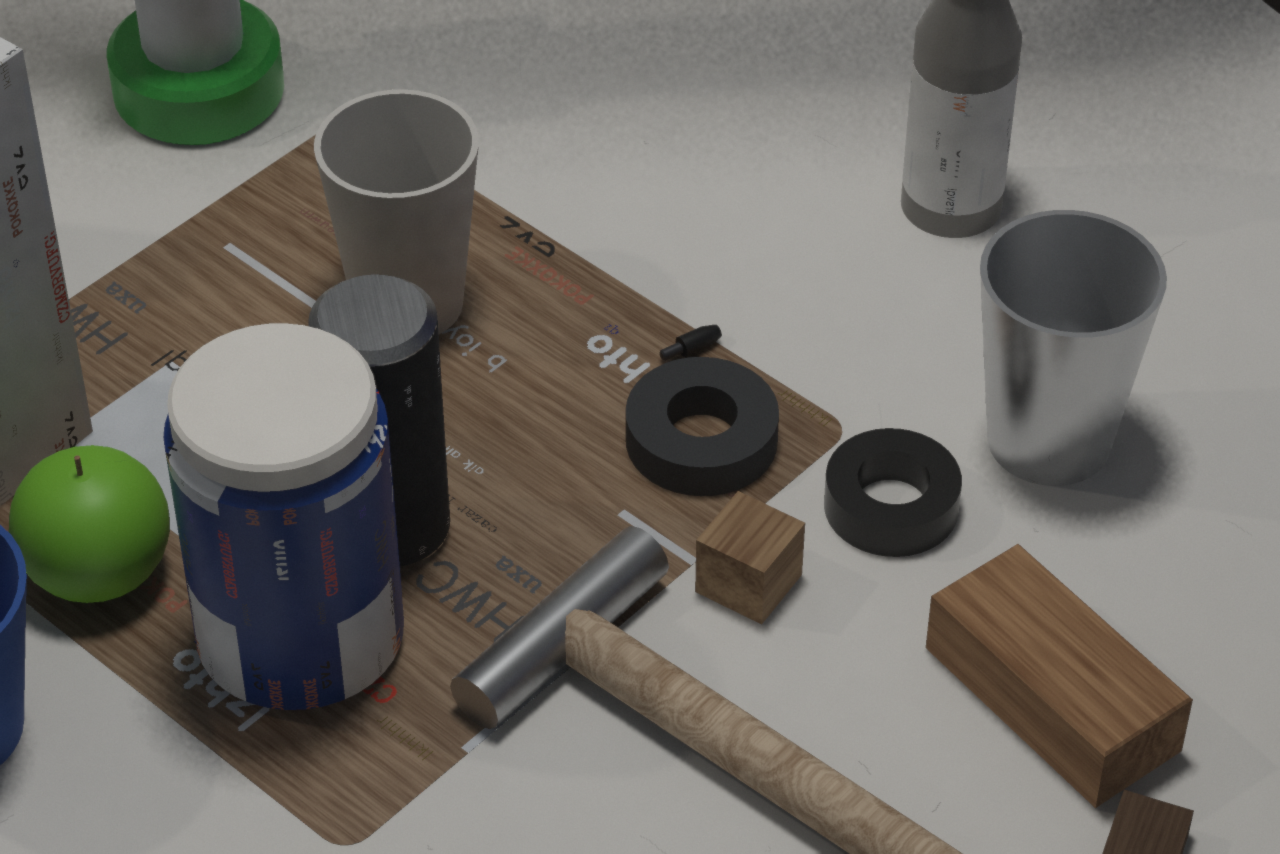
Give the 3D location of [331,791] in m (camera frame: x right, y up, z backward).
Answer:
(-0.126, -0.149, -1.251)

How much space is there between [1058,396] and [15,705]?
460 mm

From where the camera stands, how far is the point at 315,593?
1223mm

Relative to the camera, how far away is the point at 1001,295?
4.434 feet

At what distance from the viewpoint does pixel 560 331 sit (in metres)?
1.438

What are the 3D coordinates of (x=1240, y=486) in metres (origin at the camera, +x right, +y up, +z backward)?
(0.270, -0.027, -1.371)

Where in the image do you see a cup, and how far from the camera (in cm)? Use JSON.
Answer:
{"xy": [402, 161], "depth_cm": 142.5}

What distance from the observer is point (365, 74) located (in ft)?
5.145

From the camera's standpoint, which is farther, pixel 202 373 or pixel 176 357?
pixel 176 357

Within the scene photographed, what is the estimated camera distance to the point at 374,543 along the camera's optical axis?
123.0 centimetres

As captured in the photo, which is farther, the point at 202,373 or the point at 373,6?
the point at 373,6

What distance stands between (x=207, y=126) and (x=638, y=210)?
0.219 meters

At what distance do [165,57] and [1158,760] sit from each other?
0.606 m

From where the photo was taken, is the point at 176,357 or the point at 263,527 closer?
the point at 263,527

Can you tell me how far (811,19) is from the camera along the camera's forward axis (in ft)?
5.249

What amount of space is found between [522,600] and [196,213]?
29.9 cm

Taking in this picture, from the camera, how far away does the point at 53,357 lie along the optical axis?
4.399 ft

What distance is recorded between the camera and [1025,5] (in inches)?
63.33
